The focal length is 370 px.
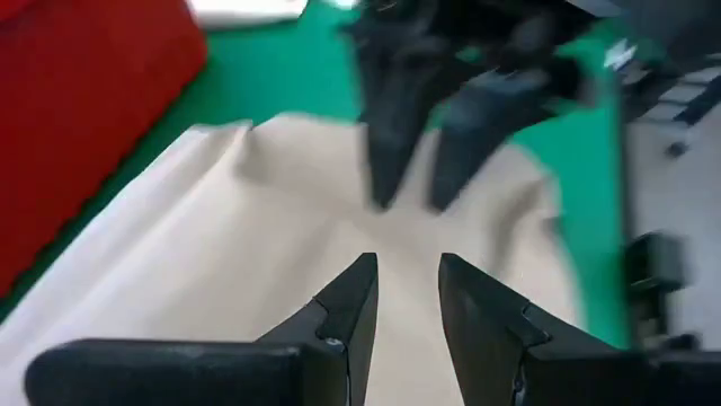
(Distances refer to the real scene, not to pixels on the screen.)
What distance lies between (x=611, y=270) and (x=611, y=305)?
3.7 cm

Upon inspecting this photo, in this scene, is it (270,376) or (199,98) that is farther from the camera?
(199,98)

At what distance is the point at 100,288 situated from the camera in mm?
283

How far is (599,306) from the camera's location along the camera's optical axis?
348 millimetres

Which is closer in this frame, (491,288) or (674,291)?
(491,288)

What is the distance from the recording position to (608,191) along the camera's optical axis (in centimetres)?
41.1

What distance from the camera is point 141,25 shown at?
15.45 inches

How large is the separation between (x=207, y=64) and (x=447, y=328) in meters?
0.557

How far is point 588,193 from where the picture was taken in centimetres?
41.0

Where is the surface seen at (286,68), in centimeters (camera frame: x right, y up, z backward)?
(-11.0, 19.8, -51.9)

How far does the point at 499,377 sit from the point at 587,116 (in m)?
0.502

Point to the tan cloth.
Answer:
[227,259]

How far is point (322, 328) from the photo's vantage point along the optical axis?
6.2 centimetres

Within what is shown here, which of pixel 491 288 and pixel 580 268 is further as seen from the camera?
pixel 580 268

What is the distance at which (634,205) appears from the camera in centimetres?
40.7

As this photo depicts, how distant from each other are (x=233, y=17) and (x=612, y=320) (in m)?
0.640

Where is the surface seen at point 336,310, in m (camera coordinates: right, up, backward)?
(-0.005, -0.019, -0.069)

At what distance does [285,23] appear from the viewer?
22.44 inches
